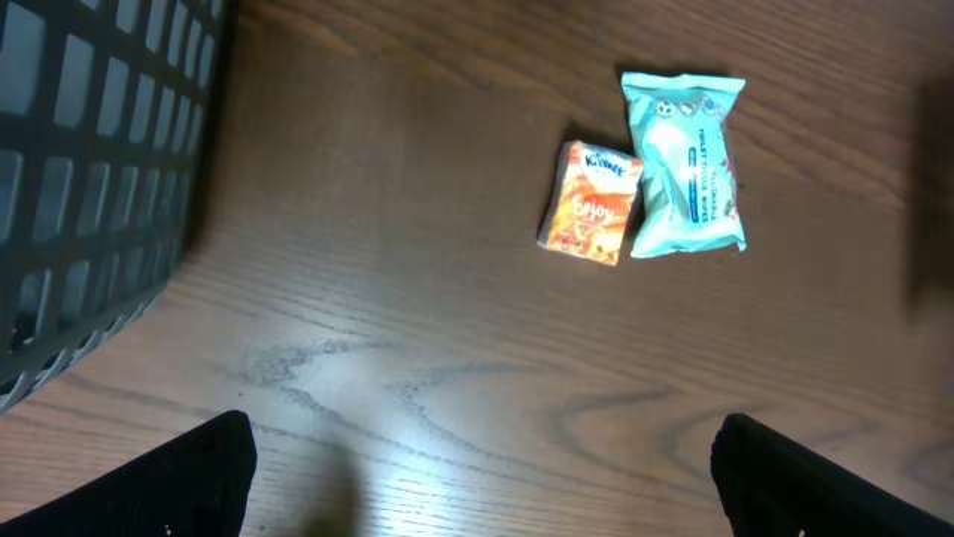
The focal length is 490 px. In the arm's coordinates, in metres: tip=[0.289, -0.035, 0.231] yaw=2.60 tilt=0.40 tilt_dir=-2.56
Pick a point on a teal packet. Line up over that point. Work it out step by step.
Teal packet: pixel (680, 105)
Where the gripper would land: (416, 283)
Gap right in the image ≈ 0.168 m
Gap up in the image ≈ 0.119 m
Image right, in the arm's axes = (cos(yaw), sin(yaw)) = (cos(2.60), sin(2.60)) = (-0.857, 0.516)
Image up, in the arm's axes = (-sin(yaw), cos(yaw)) = (-0.516, -0.857)
Move = gap right * image right + gap up * image up = 0.168 * (-0.857, 0.516) + 0.119 * (-0.516, -0.857) = (-0.205, -0.015) m
Goal = tip + move = (0.289, -0.035) + (-0.205, -0.015) = (0.084, -0.050) m
Length of the move = sqrt((-0.205)^2 + (-0.015)^2) = 0.206 m
Lined up before the move (within 0.02 m)? 0.206 >= 0.02, so no
